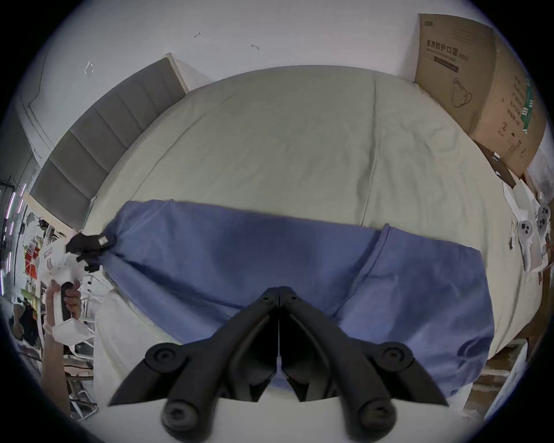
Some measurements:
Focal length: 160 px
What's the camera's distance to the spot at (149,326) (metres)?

0.156 metres

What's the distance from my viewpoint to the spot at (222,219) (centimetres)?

20.9 centimetres

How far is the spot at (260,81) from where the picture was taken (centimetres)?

51.5 centimetres

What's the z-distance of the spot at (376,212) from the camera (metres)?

0.178 metres

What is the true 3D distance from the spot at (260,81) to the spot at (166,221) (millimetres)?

657 millimetres

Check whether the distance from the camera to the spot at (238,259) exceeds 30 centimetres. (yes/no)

No

